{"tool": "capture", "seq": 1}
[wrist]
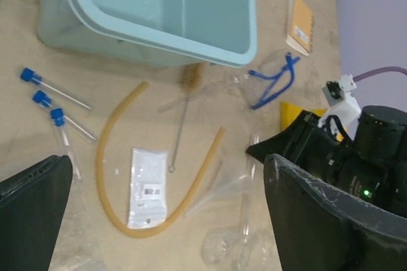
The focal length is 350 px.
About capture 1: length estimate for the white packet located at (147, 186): 9.5 centimeters
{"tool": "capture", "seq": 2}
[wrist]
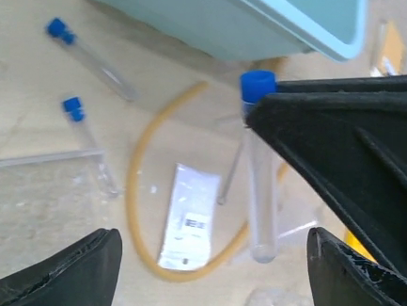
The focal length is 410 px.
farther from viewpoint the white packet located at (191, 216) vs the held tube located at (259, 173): the white packet
